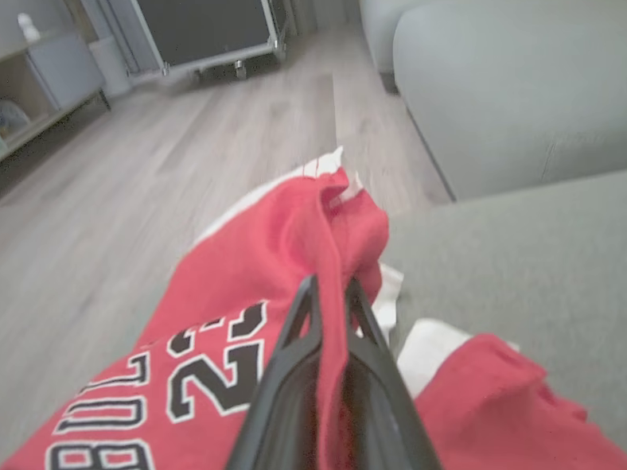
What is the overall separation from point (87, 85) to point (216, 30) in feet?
2.712

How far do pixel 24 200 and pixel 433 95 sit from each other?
5.441ft

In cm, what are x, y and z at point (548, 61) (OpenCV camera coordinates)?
(36.8, -27.2, 59.8)

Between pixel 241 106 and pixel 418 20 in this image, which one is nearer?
pixel 418 20

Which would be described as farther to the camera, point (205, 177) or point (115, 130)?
point (115, 130)

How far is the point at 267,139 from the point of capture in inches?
61.74

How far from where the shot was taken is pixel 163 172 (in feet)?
5.040

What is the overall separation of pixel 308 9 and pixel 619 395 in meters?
3.465

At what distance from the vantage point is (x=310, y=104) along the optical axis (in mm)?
1782

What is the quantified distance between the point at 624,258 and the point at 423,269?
5.02 inches

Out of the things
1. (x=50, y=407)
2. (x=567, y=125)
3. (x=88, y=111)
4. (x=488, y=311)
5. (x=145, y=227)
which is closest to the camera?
(x=488, y=311)

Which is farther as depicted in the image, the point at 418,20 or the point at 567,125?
the point at 418,20

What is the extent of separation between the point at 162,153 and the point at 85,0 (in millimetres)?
2143

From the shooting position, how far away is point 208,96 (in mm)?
2264

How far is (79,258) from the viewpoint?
1.164 m

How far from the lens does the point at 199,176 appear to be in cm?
143.7

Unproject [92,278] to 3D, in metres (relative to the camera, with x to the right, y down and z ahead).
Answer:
(-0.595, 0.119, 1.058)

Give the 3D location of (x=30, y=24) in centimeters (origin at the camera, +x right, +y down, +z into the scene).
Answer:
(-157.8, -117.9, 221.9)

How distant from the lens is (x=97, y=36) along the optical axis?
8.890 ft

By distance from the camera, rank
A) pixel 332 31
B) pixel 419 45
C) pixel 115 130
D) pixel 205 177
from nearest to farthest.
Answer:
1. pixel 419 45
2. pixel 205 177
3. pixel 115 130
4. pixel 332 31

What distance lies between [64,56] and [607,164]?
2580 mm

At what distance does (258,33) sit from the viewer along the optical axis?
7.309 feet

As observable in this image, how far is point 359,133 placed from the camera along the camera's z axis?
141.8 centimetres
